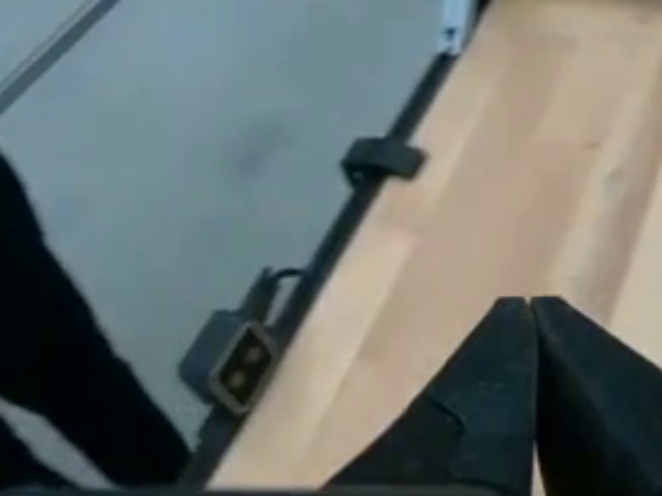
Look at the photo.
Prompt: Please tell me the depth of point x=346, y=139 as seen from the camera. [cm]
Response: About 182.0 centimetres

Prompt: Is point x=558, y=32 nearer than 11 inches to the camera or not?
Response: No

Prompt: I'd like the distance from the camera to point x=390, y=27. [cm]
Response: About 203.6 centimetres

